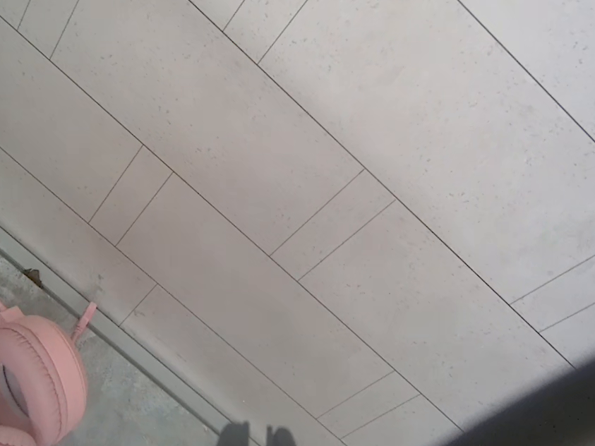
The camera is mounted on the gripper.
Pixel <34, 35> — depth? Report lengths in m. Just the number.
0.397
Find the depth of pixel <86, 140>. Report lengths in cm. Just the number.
44.4
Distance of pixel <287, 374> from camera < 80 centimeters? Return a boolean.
True
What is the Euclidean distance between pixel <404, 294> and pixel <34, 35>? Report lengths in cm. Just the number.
41.1
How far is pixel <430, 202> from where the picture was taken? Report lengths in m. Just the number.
0.412
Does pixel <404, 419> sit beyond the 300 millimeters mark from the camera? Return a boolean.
True
